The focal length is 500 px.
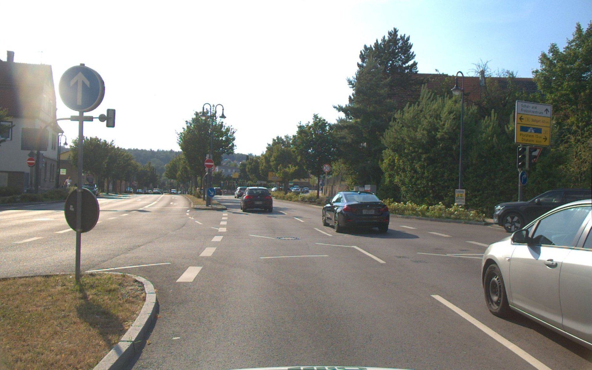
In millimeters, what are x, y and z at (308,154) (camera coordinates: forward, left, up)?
(40810, -642, 2195)

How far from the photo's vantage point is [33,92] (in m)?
44.5

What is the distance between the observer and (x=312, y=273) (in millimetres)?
8753

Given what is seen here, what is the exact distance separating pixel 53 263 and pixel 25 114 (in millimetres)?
39582

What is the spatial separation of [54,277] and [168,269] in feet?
6.58

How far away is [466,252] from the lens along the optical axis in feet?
38.8

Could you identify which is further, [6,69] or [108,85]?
[6,69]

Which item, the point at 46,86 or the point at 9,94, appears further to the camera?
the point at 46,86

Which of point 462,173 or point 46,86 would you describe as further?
point 46,86

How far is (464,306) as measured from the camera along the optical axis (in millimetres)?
6553

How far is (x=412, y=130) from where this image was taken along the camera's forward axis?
95.6 feet

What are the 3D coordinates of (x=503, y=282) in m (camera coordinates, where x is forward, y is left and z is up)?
(6.05, -2.46, -1.17)

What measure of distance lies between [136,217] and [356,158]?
2129cm

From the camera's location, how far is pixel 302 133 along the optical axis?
42693mm

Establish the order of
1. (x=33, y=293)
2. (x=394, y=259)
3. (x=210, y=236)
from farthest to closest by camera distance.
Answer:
(x=210, y=236)
(x=394, y=259)
(x=33, y=293)

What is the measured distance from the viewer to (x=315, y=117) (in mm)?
42140

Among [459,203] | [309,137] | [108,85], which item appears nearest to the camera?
[108,85]

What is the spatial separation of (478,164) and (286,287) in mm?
20919

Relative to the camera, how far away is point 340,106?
42.6m

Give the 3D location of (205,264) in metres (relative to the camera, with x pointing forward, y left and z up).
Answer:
(9.55, 1.83, -1.51)

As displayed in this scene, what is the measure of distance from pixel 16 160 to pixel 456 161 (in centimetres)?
3695

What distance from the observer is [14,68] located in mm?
46324

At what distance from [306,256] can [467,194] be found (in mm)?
18068
